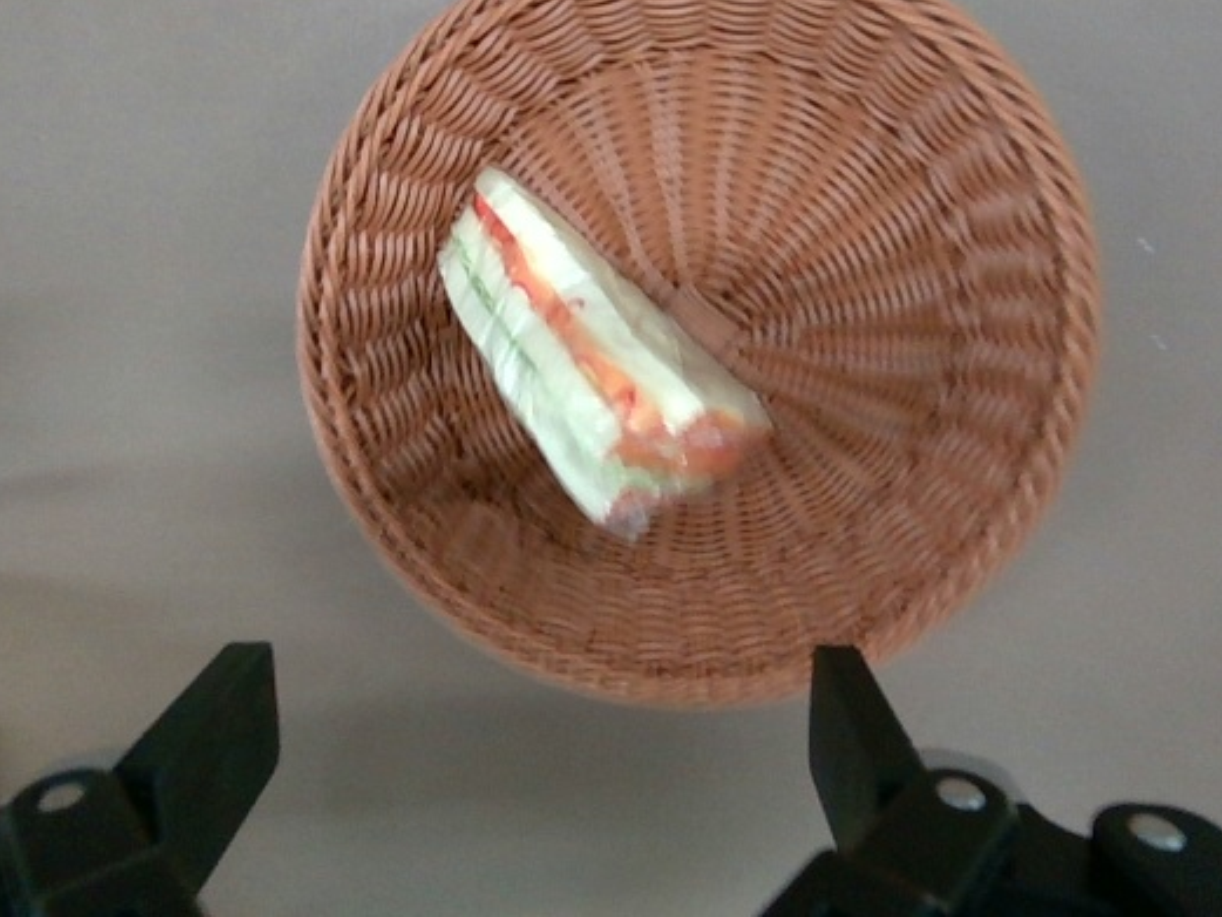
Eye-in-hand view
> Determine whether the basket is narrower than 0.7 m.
Yes
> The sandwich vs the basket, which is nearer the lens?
The sandwich
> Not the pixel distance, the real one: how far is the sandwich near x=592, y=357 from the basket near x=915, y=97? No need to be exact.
0.16 m
